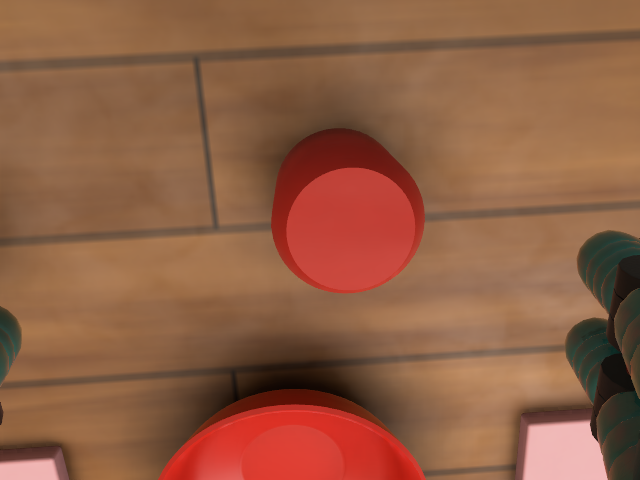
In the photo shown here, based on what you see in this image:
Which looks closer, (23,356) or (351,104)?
(351,104)

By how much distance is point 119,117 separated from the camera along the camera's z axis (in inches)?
9.37

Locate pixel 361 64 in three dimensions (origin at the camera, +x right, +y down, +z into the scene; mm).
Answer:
(19, -79, 235)

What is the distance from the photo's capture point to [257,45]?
23.1 cm

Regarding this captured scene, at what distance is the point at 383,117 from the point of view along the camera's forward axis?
243 millimetres

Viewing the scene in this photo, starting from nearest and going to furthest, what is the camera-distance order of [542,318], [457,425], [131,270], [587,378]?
[587,378] < [131,270] < [542,318] < [457,425]

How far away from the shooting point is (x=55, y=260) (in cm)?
25.9

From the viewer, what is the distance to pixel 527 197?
10.22 inches

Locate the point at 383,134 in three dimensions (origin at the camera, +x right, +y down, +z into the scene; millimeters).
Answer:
(30, -49, 246)

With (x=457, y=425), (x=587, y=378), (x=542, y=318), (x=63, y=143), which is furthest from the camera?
(x=457, y=425)

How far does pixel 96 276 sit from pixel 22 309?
0.04m

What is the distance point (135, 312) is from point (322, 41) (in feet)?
0.53

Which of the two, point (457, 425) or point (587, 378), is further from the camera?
point (457, 425)

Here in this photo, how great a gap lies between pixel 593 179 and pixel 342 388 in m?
0.17

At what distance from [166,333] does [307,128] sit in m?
0.13

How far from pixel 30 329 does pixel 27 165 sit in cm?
8.6

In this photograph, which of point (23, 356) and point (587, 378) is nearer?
point (587, 378)

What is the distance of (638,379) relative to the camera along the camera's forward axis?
8.1 cm

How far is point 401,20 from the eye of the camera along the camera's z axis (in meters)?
0.23

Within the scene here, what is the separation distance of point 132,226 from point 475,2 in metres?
0.19

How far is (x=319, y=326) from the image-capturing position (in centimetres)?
27.8

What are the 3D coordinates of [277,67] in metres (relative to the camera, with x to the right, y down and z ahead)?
(-0.019, -0.077, 0.234)

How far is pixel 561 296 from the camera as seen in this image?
279mm
